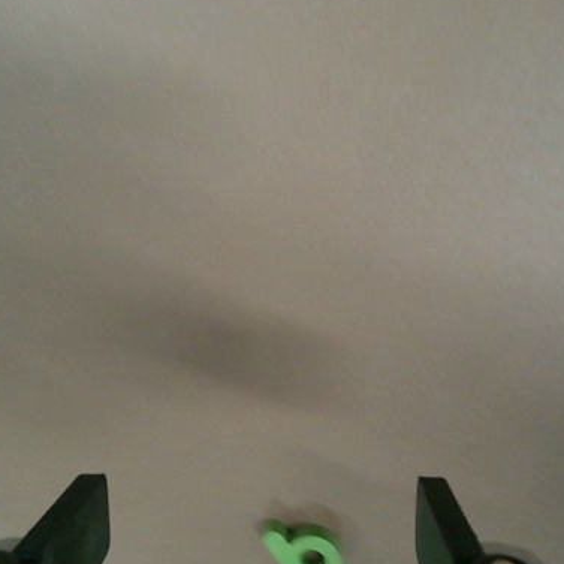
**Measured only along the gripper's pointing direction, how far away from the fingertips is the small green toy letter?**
Around 7 cm.

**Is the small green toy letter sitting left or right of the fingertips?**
Right.

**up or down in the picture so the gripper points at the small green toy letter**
Down.

